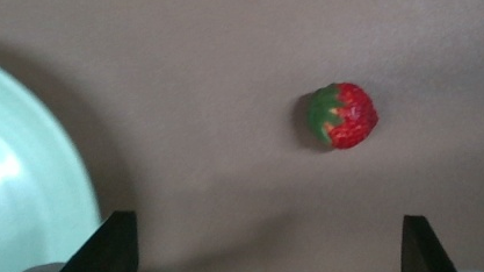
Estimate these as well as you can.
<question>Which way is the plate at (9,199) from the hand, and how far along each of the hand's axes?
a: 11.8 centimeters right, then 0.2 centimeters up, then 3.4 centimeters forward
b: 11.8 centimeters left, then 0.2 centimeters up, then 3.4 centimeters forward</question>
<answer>b</answer>
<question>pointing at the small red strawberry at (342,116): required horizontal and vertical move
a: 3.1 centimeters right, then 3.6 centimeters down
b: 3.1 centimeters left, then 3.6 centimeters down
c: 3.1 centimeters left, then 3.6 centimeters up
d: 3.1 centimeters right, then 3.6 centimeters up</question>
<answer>d</answer>
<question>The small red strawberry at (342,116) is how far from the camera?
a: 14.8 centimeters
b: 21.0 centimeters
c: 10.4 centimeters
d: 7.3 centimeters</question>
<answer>b</answer>
